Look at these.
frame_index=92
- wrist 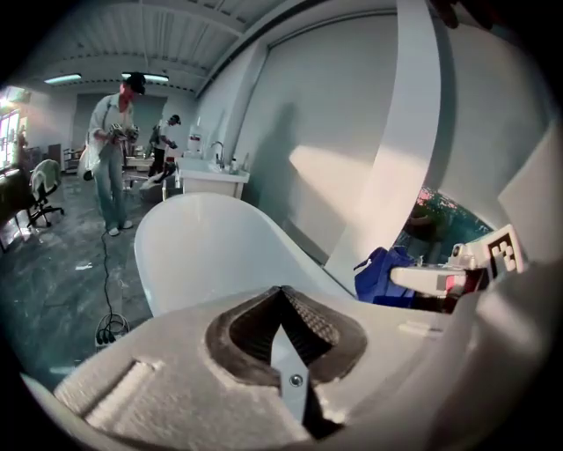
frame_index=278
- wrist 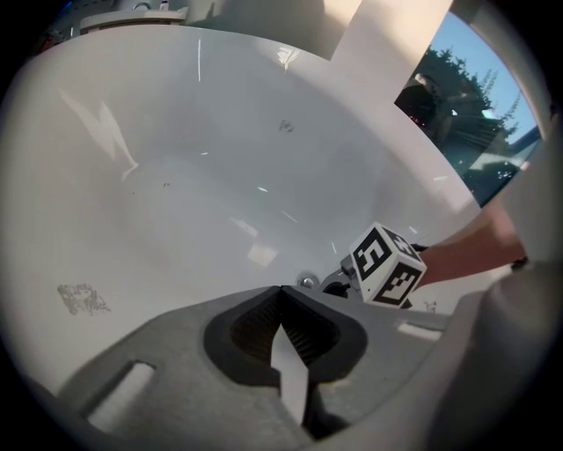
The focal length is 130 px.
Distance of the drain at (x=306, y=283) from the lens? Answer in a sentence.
I'd estimate 35.5 cm.

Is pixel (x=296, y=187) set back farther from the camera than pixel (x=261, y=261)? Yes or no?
Yes

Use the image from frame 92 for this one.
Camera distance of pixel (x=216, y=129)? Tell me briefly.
155.7 cm or so.

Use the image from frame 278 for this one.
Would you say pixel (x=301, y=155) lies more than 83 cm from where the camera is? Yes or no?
No

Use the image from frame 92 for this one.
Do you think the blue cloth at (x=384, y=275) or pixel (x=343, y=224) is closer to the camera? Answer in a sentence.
The blue cloth at (x=384, y=275) sits closer.

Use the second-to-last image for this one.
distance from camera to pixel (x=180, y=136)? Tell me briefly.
Approximately 259.8 cm.

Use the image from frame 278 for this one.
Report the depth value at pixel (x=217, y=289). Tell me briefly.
Approximately 28.4 cm.

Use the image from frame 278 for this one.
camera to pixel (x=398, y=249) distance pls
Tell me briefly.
Close to 12.1 cm.

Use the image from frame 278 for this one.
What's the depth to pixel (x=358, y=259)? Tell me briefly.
17.1 cm, roughly.

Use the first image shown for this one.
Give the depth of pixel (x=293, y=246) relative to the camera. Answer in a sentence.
It's about 73.0 cm away.

